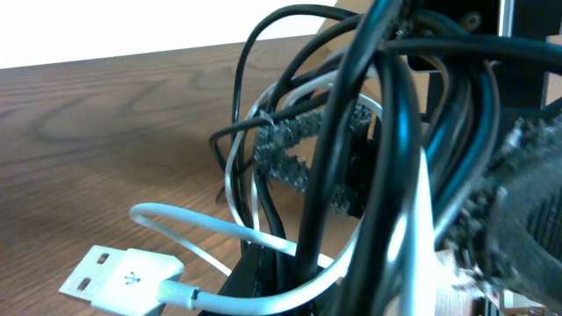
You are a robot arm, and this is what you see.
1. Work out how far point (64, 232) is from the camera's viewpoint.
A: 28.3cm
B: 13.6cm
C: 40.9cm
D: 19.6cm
A: 28.3cm
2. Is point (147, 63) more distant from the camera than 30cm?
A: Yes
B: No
A: Yes
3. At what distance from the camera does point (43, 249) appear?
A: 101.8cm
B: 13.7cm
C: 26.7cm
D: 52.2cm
C: 26.7cm
